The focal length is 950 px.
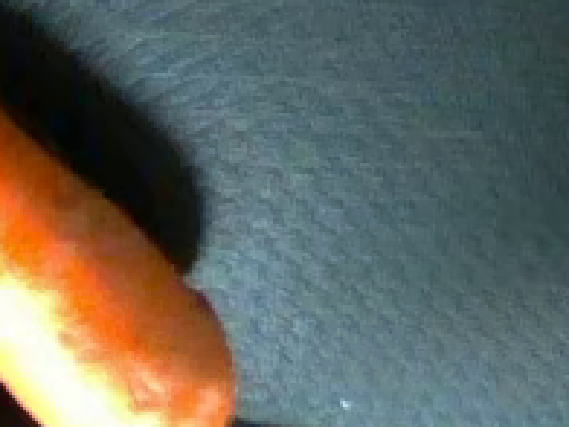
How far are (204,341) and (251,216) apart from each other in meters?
0.028

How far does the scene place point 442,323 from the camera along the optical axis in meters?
0.191

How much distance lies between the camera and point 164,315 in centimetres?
14.2

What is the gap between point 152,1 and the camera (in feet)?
0.453

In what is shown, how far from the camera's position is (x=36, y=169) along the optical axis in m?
0.132

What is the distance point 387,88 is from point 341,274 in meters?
0.040

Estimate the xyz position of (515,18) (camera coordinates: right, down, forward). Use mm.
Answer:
(37, -31, 152)

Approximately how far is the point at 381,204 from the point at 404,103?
2.1cm

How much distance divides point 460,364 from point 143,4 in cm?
10.4

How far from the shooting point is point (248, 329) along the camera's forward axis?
18.2cm

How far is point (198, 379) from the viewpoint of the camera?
0.146 meters

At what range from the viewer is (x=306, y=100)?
0.504 feet

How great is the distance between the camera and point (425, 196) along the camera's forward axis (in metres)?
0.171

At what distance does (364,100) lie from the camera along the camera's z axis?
6.14 inches

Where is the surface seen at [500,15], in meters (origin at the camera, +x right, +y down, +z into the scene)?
(0.034, -0.032, 0.151)

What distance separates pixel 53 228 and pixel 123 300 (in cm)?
1.5

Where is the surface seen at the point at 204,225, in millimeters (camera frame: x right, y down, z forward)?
(-14, 2, 165)
